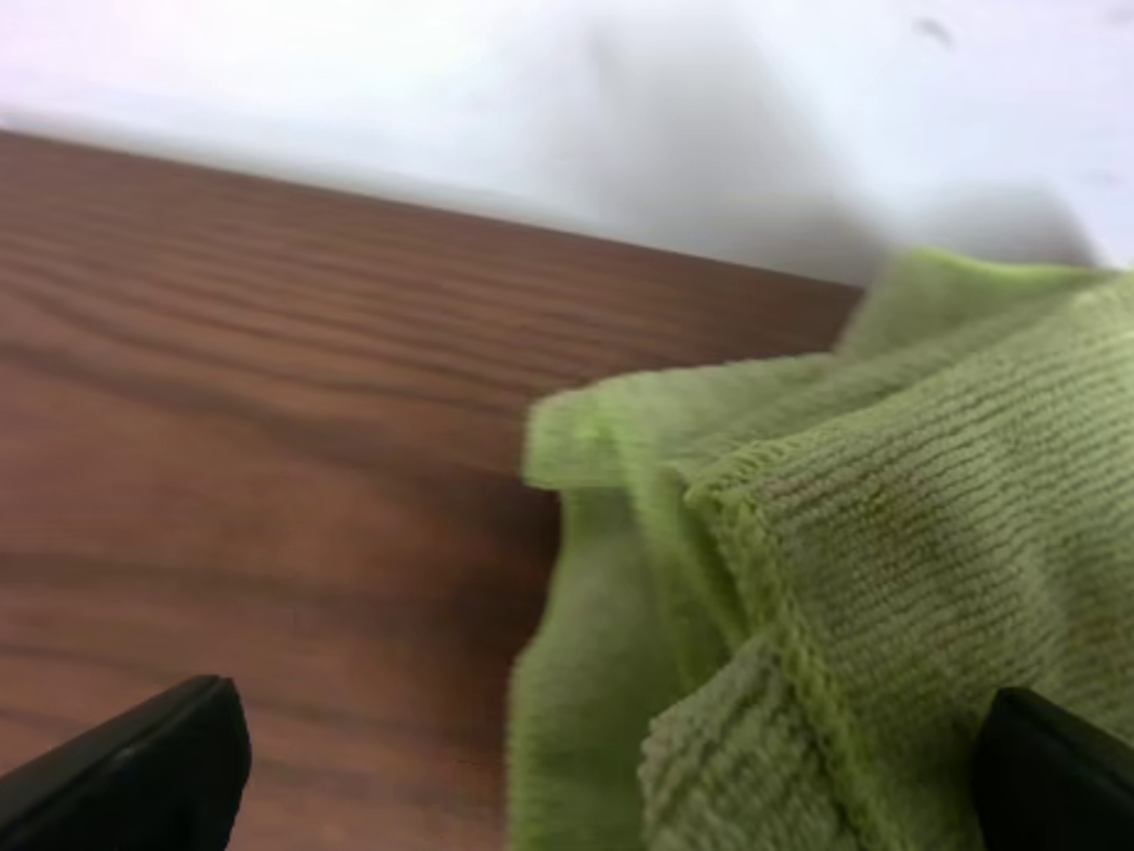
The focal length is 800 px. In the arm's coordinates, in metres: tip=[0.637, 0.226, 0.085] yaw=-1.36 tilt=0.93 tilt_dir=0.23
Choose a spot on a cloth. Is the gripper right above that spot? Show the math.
Cloth: at (1035, 497)
Going straight down, the gripper lands at: (602, 761)
Gap right in the image ~ 0.066 m
Gap up in the image ~ 0.034 m
Image right, in the arm's axes = (cos(yaw), sin(yaw)) = (cos(-1.36), sin(-1.36)) = (0.209, -0.978)
Image up, in the arm's axes = (-sin(yaw), cos(yaw)) = (0.978, 0.209)
Move = gap right * image right + gap up * image up = 0.066 * (0.209, -0.978) + 0.034 * (0.978, 0.209) = (0.047, -0.057) m
New position = tip + move = (0.637, 0.226) + (0.047, -0.057) = (0.684, 0.169) m
Length of the move = sqrt(0.047**2 + (-0.057)**2) = 0.074 m
Lined up (within 0.02 m)? 0.074 >= 0.02, so no
